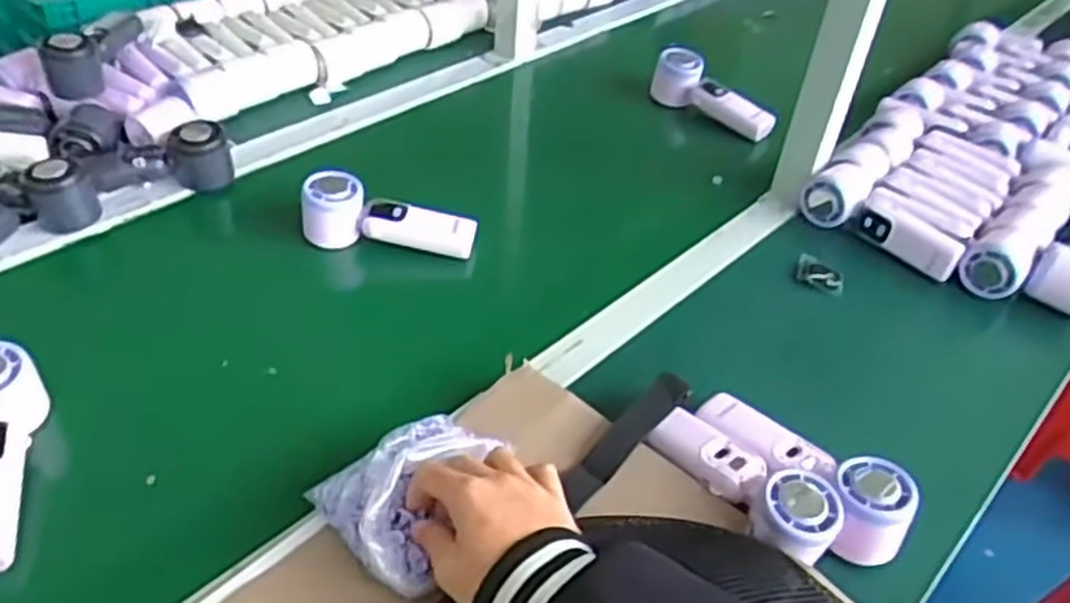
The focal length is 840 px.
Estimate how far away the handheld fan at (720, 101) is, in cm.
105.4
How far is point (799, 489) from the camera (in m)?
0.593
